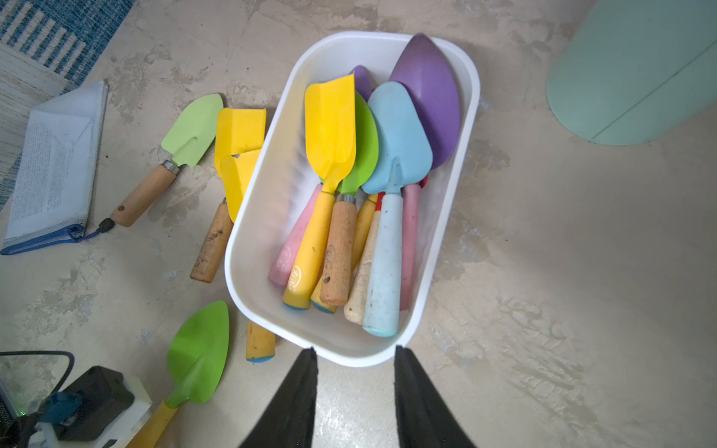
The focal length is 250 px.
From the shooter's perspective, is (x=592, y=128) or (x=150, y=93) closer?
(x=592, y=128)

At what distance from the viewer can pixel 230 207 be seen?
0.275 metres

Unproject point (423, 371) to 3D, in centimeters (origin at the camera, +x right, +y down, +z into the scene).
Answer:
(2.2, 4.5, 8.1)

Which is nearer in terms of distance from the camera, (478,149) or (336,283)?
(336,283)

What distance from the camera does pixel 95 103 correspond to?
39.7 cm

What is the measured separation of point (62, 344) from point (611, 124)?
2.074ft

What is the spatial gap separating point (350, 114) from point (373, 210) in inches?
3.26

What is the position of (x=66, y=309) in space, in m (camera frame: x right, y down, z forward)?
(-0.381, 0.108, 0.334)

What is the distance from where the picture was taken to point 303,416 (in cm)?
7.5

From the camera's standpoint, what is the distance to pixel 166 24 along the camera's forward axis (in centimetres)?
40.1

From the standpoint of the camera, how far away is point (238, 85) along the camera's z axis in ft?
1.108

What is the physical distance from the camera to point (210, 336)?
261mm

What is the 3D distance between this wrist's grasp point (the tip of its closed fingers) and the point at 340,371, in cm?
16.4

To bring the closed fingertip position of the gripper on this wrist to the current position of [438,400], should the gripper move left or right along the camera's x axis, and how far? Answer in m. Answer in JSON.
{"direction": "right", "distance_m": 0.023}

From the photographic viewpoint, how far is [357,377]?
233 millimetres

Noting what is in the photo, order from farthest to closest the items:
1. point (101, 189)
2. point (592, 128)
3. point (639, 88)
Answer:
1. point (101, 189)
2. point (592, 128)
3. point (639, 88)

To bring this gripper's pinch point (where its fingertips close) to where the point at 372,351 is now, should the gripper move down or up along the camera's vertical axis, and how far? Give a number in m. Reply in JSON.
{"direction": "down", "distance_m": 0.034}

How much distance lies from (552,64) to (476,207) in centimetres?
14.8

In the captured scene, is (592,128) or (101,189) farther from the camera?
(101,189)

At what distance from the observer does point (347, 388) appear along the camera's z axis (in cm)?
23.3

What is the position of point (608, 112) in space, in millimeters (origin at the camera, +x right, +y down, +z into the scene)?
(197, -79, 195)

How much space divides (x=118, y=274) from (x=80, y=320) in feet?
0.242

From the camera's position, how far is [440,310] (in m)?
0.227

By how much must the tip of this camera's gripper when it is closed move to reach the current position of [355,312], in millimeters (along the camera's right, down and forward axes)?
(1, 14, 98)

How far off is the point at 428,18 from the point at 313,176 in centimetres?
21.4

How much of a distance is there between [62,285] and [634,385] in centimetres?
62.9

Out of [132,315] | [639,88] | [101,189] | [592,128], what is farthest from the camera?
[101,189]
